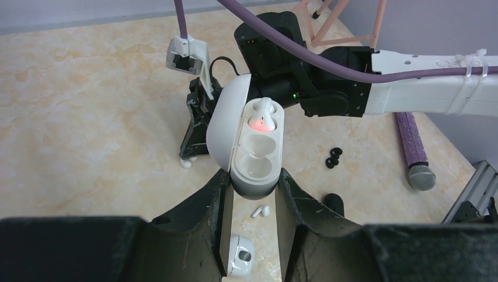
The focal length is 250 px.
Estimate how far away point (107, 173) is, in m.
0.364
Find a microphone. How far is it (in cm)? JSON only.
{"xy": [420, 174], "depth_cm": 54.9}
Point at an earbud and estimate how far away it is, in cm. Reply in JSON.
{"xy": [262, 123], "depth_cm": 13.3}
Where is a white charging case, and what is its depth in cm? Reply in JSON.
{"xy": [244, 149], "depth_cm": 12.3}
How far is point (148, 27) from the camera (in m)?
0.526
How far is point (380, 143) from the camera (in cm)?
60.8
